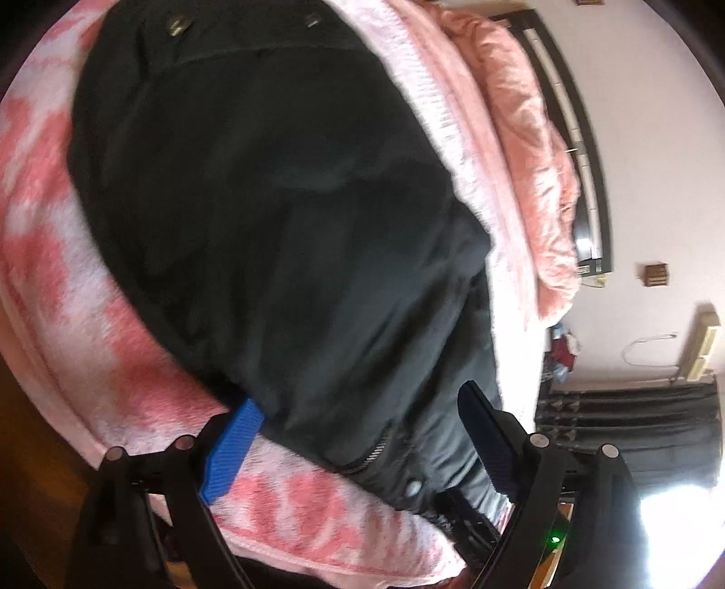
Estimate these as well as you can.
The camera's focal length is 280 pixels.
please estimate depth for the surface at (229, 481)
[centimetres]

about 6.5 centimeters

Tell me the distance from the camera to the surface at (380, 504). [centimetres]

about 18.5 centimeters

How far from the camera would you say the surface at (567, 341) is, in centimetres?

about 193.6 centimeters

Depth comparison between the surface at (176, 337) and the surface at (458, 142): which is farther?

the surface at (458, 142)

